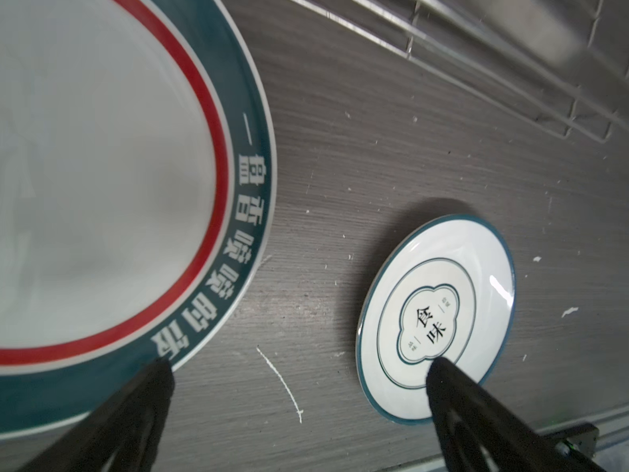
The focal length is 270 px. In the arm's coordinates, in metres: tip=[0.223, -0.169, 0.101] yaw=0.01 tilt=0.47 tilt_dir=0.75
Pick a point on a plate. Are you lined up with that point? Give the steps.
Plate: at (442, 293)
Spot straight below the gripper: (243, 280)
Gap right in the picture ~ 0.181 m
Gap up in the picture ~ -0.034 m
Picture right, in the arm's axes = (cos(yaw), sin(yaw)) = (cos(0.01), sin(0.01)) = (1.000, 0.010)
Picture up, in the arm's axes = (-sin(yaw), cos(yaw)) = (-0.010, 1.000)
Move = gap right * picture right + gap up * picture up = 0.181 * (1.000, 0.010) + (-0.034) * (-0.010, 1.000) = (0.181, -0.032) m
Goal = tip + move = (0.223, -0.169) + (0.181, -0.032) = (0.404, -0.201) m
Length of the move = sqrt(0.181**2 + (-0.032)**2) = 0.184 m
Lined up (within 0.02 m)? 0.184 >= 0.02, so no
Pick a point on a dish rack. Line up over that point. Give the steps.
Dish rack: at (522, 40)
Spot straight below the gripper: (243, 280)
Gap right in the picture ~ 0.254 m
Gap up in the picture ~ 0.179 m
Picture right, in the arm's axes = (cos(yaw), sin(yaw)) = (cos(0.01), sin(0.01)) = (1.000, 0.010)
Picture up, in the arm's axes = (-sin(yaw), cos(yaw)) = (-0.010, 1.000)
Move = gap right * picture right + gap up * picture up = 0.254 * (1.000, 0.010) + 0.179 * (-0.010, 1.000) = (0.252, 0.182) m
Goal = tip + move = (0.223, -0.169) + (0.252, 0.182) = (0.475, 0.013) m
Length of the move = sqrt(0.252**2 + 0.182**2) = 0.311 m
Lined up to begin with (within 0.02 m)? 0.311 >= 0.02, so no
